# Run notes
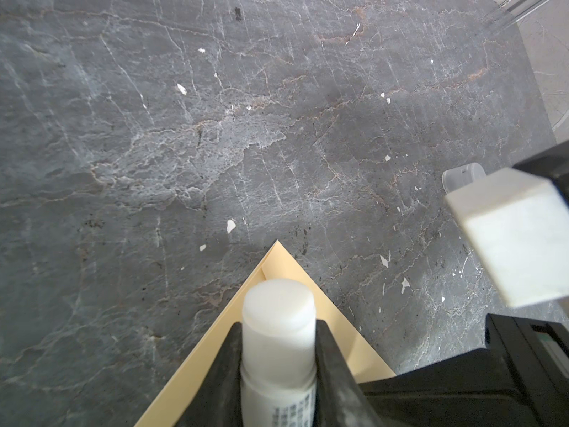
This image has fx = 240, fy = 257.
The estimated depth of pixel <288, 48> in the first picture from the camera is 15.6cm.
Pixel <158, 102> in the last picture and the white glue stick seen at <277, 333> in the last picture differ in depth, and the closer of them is the white glue stick seen at <277, 333> in the last picture.
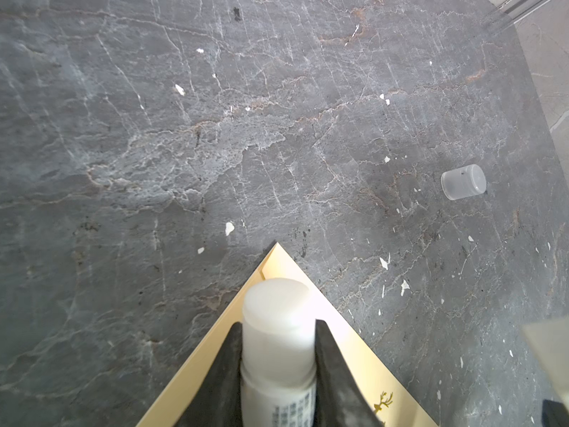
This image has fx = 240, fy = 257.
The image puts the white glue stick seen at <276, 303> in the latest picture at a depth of 7.1cm.
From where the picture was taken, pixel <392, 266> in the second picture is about 17.1cm away.
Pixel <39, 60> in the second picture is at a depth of 9.0cm.
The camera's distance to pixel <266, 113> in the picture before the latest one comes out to 14.0cm.
